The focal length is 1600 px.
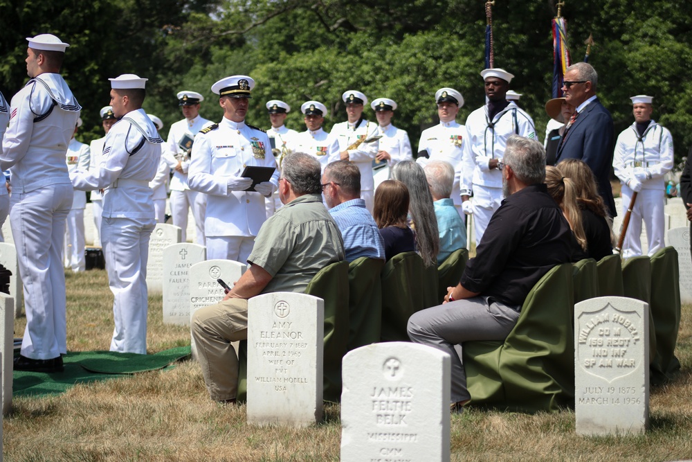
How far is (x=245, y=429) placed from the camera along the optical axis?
9.08 metres

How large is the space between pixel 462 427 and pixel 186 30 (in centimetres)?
4005

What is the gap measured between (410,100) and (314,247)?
26.3 m

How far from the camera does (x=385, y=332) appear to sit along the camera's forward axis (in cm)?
1071

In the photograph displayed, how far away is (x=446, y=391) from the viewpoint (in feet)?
21.6

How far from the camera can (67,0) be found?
38877 millimetres

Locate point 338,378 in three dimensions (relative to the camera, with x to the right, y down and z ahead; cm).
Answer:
(-5, 92, 997)

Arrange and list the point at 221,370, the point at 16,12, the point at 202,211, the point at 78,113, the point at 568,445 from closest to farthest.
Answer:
the point at 568,445
the point at 221,370
the point at 78,113
the point at 202,211
the point at 16,12

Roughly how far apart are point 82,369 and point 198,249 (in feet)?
13.2

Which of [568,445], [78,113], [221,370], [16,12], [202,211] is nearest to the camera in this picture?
[568,445]

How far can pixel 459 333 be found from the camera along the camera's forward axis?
958cm

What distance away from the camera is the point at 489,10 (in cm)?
1778

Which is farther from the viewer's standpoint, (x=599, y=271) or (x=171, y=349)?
(x=171, y=349)

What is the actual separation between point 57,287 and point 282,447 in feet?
14.3

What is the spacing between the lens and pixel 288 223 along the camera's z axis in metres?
9.69

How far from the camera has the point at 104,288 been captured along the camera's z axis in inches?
823

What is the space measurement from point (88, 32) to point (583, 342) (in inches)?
1272

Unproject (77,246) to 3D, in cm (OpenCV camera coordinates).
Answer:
(-412, 24, 2456)

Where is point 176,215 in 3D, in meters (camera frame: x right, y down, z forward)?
(-2.56, -0.23, 24.14)

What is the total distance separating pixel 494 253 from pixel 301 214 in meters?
1.25

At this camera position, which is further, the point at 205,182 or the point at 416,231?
the point at 205,182

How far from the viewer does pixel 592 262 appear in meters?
9.86

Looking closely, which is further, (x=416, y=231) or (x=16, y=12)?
(x=16, y=12)
